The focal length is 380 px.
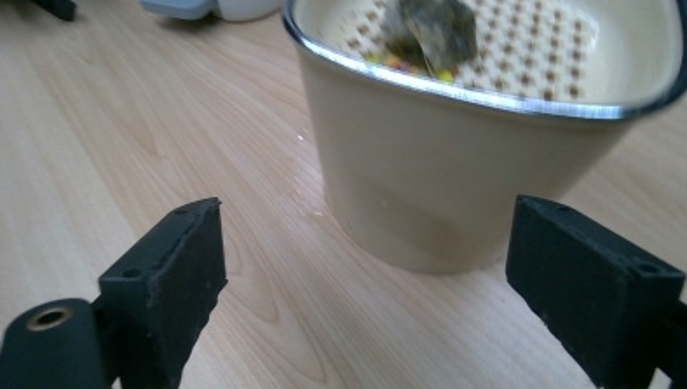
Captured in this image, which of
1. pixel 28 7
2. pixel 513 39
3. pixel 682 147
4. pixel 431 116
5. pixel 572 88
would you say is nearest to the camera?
pixel 431 116

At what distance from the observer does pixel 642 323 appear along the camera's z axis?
6.4cm

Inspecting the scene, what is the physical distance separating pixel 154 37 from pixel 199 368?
1.011 feet

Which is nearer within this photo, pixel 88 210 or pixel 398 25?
pixel 398 25

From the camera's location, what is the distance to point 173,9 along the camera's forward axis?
328mm

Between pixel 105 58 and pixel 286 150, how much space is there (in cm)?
20.8

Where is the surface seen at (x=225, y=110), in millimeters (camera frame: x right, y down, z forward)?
(-92, -66, 293)

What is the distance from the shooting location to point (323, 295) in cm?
20.9

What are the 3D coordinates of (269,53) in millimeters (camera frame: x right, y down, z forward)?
(-66, -127, 335)

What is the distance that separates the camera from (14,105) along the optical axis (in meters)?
0.296

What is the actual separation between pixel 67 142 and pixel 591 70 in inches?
12.90

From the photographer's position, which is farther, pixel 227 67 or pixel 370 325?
pixel 227 67

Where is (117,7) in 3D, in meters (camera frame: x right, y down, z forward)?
(-0.236, -0.195, 0.383)

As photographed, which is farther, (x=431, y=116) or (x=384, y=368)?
(x=384, y=368)

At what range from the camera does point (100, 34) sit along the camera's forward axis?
0.356m

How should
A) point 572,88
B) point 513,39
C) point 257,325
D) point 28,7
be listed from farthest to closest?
point 28,7 → point 257,325 → point 513,39 → point 572,88

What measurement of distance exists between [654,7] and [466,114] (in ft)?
0.340

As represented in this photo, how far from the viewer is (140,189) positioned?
0.249 metres

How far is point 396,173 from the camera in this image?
0.503 ft

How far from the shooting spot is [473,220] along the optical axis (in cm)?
16.7

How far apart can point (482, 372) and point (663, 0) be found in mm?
177

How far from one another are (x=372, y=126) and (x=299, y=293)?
11.2 centimetres

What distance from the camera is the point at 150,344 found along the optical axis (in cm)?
6.2
